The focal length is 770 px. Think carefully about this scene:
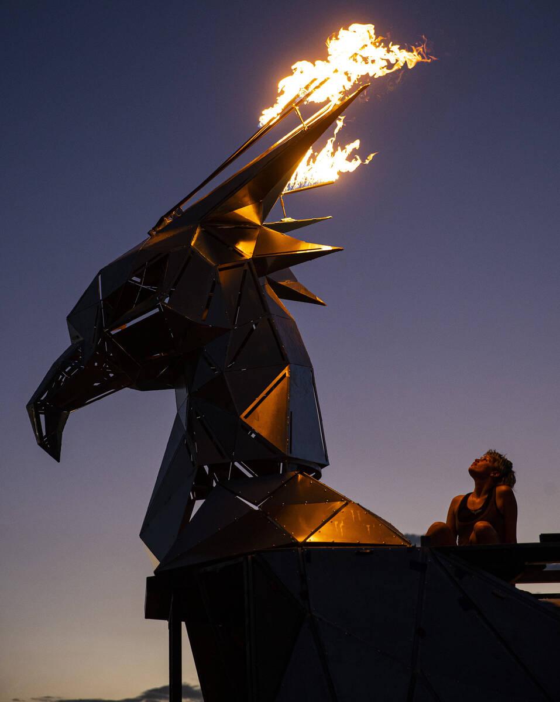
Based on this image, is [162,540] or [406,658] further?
[162,540]

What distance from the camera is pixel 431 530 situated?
951cm

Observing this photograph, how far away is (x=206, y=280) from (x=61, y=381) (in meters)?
3.40

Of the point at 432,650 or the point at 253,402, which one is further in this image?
the point at 253,402

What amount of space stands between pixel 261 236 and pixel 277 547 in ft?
18.3

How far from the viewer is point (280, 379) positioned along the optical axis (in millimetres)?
11852

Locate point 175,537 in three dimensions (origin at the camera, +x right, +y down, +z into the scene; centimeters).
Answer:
(-156, 278, 1151)

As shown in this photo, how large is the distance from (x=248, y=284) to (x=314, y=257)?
1392mm

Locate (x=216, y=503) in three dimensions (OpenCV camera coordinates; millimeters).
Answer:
(-900, 2179, 11031)

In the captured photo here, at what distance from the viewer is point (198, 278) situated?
1210cm

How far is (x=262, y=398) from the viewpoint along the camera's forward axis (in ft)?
38.3

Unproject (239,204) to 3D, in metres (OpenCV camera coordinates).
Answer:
(-0.66, -2.37, 12.55)

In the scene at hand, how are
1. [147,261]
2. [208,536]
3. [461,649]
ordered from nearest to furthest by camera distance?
[461,649] → [208,536] → [147,261]

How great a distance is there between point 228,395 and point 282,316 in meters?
1.84

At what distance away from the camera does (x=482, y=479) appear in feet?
32.9

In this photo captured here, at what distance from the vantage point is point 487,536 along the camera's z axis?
936 centimetres

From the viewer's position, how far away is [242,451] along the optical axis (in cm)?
1146

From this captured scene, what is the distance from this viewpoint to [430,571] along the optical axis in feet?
29.1

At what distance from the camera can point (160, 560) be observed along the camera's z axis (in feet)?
38.1

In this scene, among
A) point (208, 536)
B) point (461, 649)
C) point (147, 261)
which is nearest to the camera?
point (461, 649)

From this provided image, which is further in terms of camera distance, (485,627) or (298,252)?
(298,252)

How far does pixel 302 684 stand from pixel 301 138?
7.77 meters

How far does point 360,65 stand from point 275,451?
6723 millimetres
